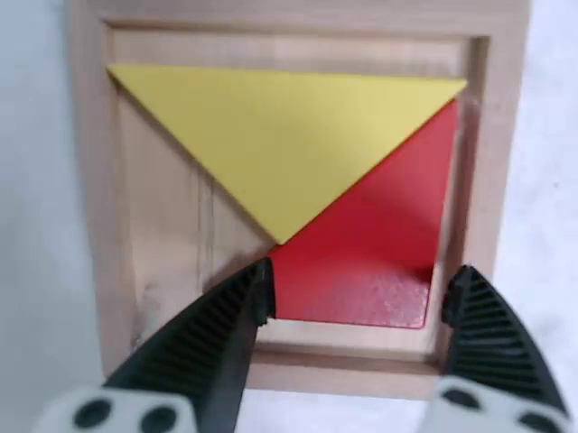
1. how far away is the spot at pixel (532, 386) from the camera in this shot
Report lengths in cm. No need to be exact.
It's 8 cm away.
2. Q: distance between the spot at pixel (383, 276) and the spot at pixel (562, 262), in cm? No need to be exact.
Straight line: 6 cm.
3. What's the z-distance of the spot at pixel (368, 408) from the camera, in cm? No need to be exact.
About 16 cm from the camera.
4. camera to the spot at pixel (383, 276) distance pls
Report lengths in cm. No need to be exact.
Looks like 15 cm.
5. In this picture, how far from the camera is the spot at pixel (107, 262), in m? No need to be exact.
Estimated at 0.15 m.
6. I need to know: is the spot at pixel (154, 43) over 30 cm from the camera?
No.
